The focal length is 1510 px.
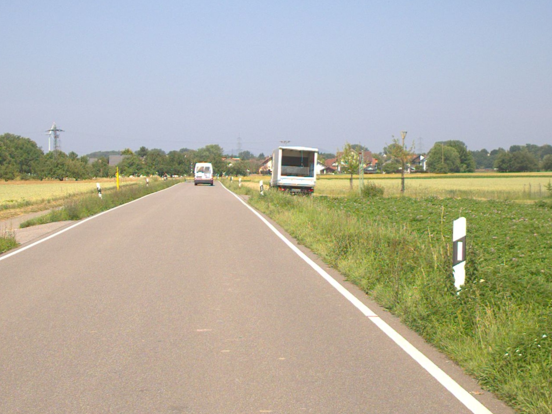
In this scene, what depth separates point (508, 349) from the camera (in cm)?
1105

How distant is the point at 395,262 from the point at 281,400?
9.81 metres

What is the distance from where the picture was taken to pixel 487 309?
12.7 m

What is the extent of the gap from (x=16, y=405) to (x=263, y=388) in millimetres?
1757

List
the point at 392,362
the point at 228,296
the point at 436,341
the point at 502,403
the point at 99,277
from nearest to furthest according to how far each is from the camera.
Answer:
the point at 502,403
the point at 392,362
the point at 436,341
the point at 228,296
the point at 99,277

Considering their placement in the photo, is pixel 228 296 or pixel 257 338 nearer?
pixel 257 338

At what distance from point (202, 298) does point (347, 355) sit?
5.40 metres

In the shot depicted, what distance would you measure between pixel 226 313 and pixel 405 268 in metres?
3.91

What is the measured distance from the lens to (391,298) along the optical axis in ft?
56.8

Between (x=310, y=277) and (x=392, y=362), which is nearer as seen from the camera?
(x=392, y=362)

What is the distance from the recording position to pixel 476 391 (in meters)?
10.5

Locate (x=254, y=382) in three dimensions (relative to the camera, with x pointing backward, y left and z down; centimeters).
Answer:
(-1077, 15, 125)

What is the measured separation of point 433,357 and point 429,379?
50.5 inches

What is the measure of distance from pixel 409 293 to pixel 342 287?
3466mm

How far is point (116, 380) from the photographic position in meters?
10.7

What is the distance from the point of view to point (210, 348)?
12.8m

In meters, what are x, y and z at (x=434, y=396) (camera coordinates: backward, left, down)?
(-10.23, -1.07, 1.27)

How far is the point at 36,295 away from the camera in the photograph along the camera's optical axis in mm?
18667

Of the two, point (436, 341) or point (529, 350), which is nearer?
point (529, 350)

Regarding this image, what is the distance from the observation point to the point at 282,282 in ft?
66.1

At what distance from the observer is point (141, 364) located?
1157cm

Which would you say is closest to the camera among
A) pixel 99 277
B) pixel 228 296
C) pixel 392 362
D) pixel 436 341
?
pixel 392 362

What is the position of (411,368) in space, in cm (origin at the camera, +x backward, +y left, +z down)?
(-1171, -105, 124)
